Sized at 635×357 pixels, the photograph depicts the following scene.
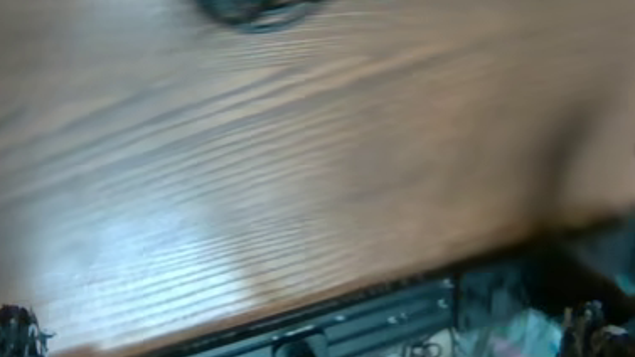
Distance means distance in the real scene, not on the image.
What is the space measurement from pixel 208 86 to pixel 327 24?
0.314ft

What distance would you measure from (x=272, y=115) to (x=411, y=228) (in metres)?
0.171

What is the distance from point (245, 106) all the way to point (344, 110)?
78mm

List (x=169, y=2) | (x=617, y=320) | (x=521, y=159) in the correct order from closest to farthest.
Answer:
(x=169, y=2)
(x=617, y=320)
(x=521, y=159)

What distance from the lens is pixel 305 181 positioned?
426mm

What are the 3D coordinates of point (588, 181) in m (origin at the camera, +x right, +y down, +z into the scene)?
(0.269, 0.002, 0.548)

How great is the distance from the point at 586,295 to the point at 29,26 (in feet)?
1.473

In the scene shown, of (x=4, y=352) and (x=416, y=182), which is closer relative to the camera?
(x=4, y=352)

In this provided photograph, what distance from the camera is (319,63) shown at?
1.290 ft

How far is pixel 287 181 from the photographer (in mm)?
420

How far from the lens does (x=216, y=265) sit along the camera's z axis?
1.394 ft

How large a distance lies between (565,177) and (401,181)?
0.184 metres

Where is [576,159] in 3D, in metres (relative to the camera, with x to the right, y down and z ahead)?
(0.249, -0.019, 0.529)

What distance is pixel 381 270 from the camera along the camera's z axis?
19.26 inches

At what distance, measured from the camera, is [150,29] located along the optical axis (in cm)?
34.1

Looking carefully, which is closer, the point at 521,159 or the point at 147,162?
the point at 147,162

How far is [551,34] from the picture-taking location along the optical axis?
46.2 centimetres

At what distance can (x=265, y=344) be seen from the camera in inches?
17.64

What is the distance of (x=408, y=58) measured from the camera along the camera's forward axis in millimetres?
419

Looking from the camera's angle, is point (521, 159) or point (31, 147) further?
point (521, 159)

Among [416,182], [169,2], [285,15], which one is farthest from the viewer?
[416,182]

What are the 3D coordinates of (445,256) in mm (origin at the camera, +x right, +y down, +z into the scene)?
(117, 72, 512)

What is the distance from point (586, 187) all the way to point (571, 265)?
0.100m
